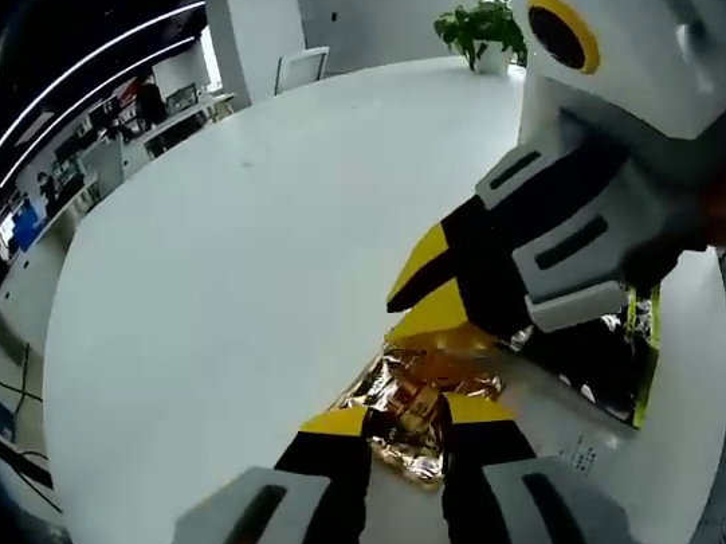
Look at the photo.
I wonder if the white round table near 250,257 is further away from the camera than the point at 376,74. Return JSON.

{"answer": false}

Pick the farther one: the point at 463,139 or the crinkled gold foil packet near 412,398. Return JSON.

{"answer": "point at 463,139"}

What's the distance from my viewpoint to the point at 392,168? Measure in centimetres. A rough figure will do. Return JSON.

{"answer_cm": 28}

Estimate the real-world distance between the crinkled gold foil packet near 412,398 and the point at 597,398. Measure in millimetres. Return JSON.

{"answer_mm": 98}

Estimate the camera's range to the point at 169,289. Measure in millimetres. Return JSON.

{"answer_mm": 215}

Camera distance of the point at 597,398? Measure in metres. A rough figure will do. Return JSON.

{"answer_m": 0.10}

